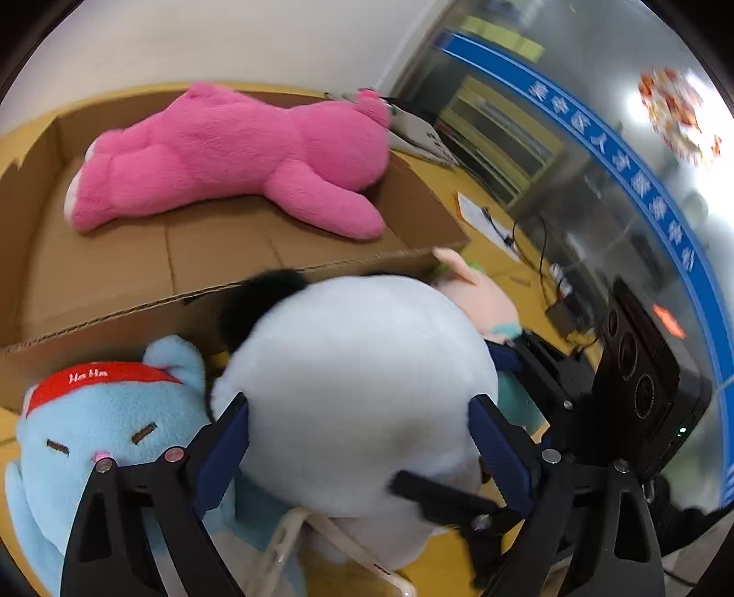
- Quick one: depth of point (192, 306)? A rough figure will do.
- 5 in
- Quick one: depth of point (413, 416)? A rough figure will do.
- 5 in
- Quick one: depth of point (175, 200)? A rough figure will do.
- 8 in
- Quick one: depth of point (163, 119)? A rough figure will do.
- 7 in
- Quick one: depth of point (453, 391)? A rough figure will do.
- 5 in
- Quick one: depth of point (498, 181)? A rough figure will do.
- 29 in
